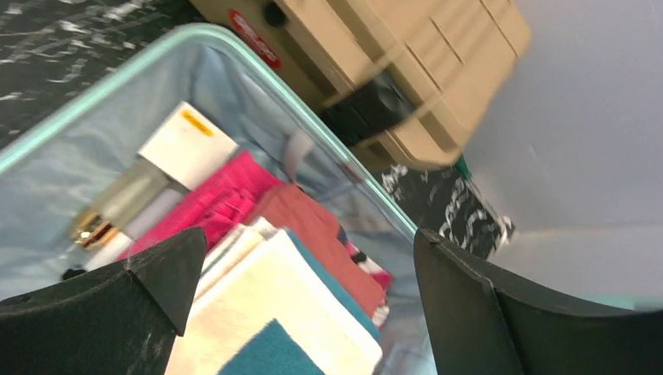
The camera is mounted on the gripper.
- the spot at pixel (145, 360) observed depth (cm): 9.8
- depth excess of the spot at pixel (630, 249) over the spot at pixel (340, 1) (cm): 21.7
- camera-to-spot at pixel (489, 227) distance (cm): 66.5
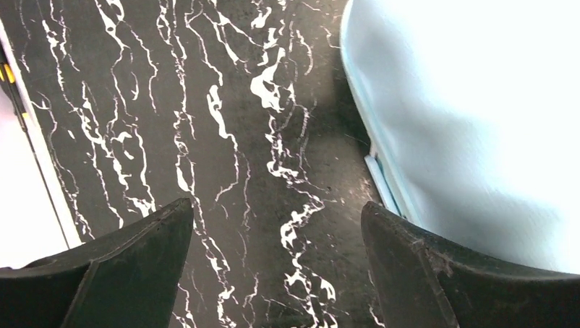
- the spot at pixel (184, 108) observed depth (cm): 31.2
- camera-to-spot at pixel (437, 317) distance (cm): 7.9
